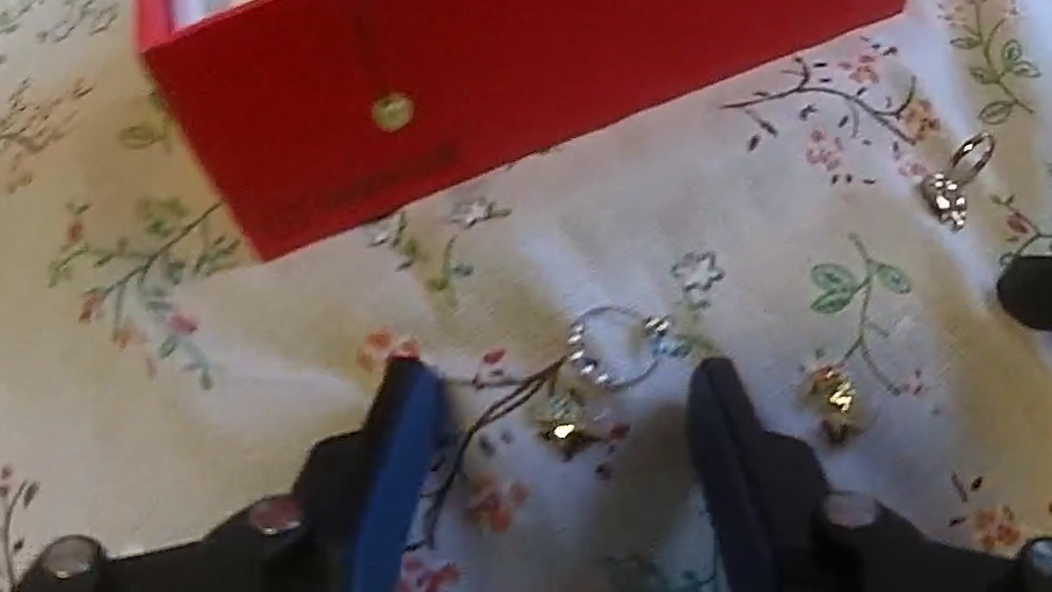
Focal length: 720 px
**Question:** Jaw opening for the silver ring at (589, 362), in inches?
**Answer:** 0.7 in.

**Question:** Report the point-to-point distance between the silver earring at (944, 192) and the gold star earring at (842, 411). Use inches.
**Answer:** 2.4 in.

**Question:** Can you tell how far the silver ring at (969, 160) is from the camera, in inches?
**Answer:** 5.9 in.

